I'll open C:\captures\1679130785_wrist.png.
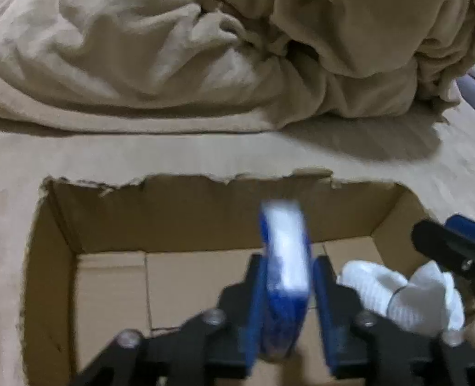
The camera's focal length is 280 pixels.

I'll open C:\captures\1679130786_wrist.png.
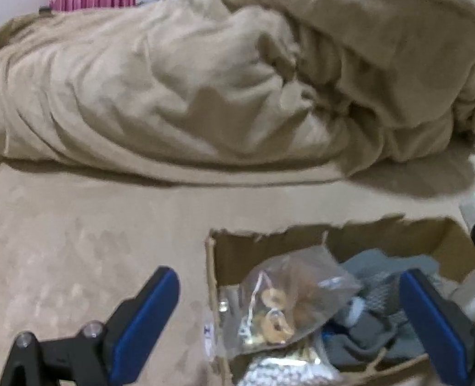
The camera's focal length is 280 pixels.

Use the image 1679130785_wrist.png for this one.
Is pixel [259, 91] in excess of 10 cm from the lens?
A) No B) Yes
B
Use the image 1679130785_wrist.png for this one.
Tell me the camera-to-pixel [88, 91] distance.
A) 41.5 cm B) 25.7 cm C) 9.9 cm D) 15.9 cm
B
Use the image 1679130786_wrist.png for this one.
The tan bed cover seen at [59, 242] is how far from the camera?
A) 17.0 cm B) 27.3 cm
B
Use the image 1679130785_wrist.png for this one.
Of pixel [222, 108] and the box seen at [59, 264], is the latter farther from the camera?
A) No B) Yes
A
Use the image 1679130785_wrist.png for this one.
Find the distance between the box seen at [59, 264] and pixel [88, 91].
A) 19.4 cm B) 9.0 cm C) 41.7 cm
A
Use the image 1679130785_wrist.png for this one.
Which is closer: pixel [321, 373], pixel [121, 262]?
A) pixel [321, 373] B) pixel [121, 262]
A
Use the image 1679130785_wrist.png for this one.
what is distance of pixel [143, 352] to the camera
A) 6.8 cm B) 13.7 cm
A
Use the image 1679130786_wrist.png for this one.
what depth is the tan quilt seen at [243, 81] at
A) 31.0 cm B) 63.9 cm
A
